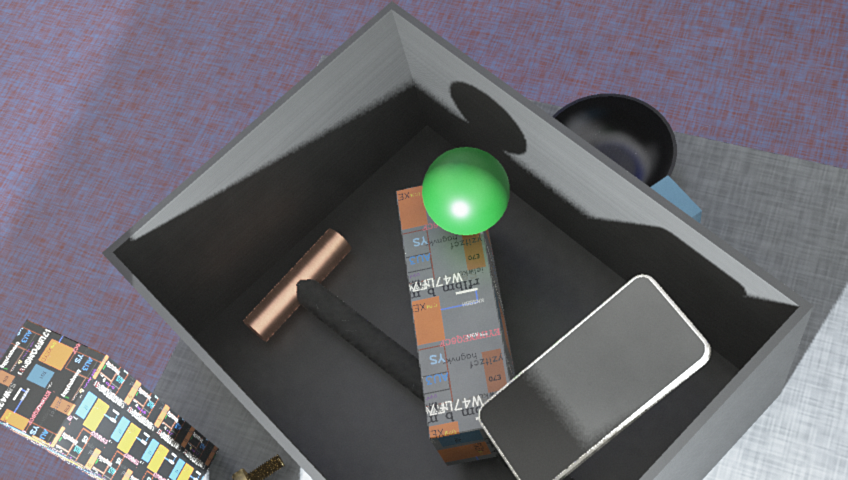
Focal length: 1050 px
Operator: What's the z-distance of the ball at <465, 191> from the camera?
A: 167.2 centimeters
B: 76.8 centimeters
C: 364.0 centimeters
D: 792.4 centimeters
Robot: B
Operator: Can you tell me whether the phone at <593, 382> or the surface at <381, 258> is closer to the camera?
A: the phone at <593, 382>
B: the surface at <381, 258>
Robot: A
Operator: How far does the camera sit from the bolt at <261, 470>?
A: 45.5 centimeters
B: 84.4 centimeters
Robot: B
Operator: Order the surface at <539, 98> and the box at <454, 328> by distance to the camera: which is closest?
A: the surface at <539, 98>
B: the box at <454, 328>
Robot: B
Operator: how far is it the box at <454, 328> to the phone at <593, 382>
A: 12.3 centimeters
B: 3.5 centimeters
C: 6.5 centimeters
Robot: A
